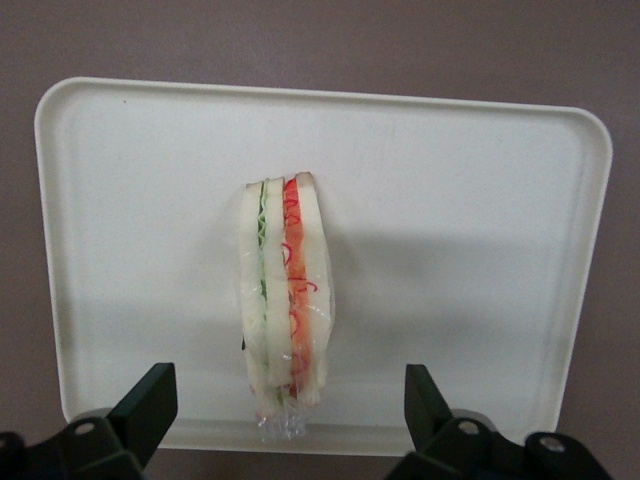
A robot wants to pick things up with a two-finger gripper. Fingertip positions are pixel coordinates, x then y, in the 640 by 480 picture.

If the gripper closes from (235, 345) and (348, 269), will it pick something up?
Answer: Yes

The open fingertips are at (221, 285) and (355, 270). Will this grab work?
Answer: Yes

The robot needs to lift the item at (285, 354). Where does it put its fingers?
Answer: [[231, 305], [347, 299]]

